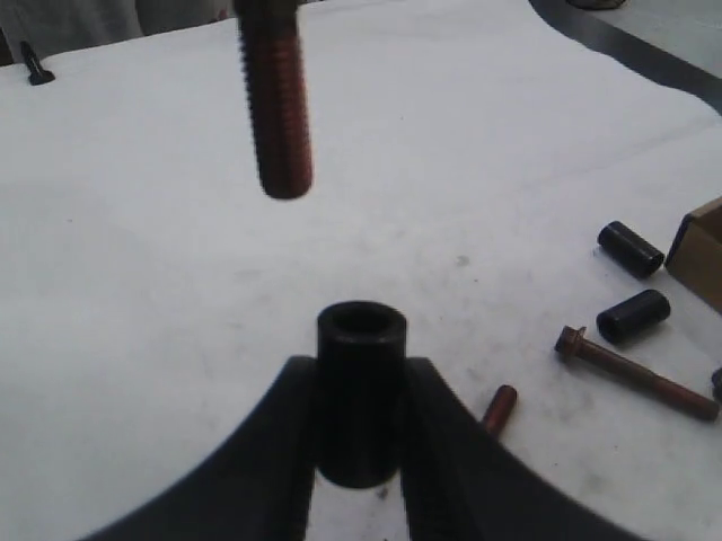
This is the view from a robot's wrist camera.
1. So how far away from us is the spot at [147, 185] in this picture? A rough figure will do. Spell it out.
Forty-one centimetres
2. Can you tell how far the black sleeve at pixel [361, 389] is from the camera? A rough figure will do. Spell it out.
Eleven centimetres
3. From the camera's viewpoint, is the spot at [441, 63] closer in than the spot at [29, 463]? True or false?
False
